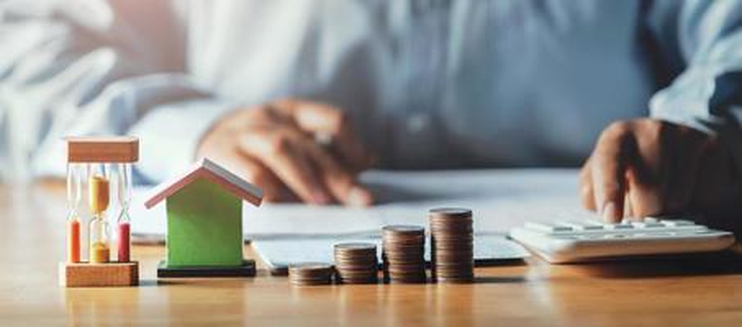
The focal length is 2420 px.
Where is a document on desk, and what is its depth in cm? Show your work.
Location: (402, 208)
Edges: (136, 234), (575, 192)
Span in the image = √((575 - 136)² + (234 - 192)²) = 441 px
True span ≈ 32.1 cm
Distance = focal length × true span / span in the image = 2420 × 32.1 / 441 = 176.1 cm
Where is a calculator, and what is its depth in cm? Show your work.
Location: (618, 239)
Edges: (511, 237), (732, 237)
Span in the image = 732 - 511 = 221 px
True span ≈ 13.3 cm
Distance = focal length × true span / span in the image = 2420 × 13.3 / 221 = 145.6 cm
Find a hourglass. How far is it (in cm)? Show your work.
Location: (102, 193)
Edges: (97, 285), (102, 138)
Span in the image = √((102 - 97)² + (285 - 138)²) = 147 px
True span ≈ 8.6 cm
Distance = focal length × true span / span in the image = 2420 × 8.6 / 147 = 141.6 cm
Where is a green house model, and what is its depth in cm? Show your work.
Location: (205, 221)
Edges: (203, 275), (207, 159)
Span in the image = √((207 - 203)² + (275 - 159)²) = 116 px
True span ≈ 6.9 cm
Distance = focal length × true span / span in the image = 2420 × 6.9 / 116 = 143.9 cm
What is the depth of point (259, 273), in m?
1.457
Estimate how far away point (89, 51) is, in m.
2.132
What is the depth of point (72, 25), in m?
2.144
